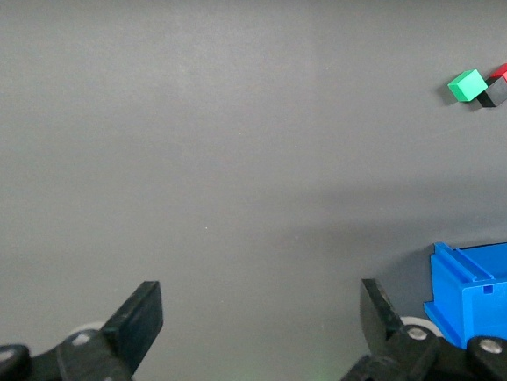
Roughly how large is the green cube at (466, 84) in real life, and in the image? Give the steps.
Real span ≈ 4.3 cm
Opposite edges: (460, 74), (475, 97)
Span in pixels = √((475 − 460)² + (97 − 74)²) = 27 px
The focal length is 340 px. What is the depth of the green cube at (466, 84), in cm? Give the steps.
Depth = focal length × real span ÷ span in pixels = 340 × 4.3 ÷ 27 = 54.1 cm
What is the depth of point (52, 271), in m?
0.611
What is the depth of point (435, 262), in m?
0.586
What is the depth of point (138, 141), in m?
0.568
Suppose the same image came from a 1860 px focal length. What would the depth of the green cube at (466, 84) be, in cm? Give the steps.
Depth = focal length × real span ÷ span in pixels = 1860 × 4.3 ÷ 27 = 296.2 cm
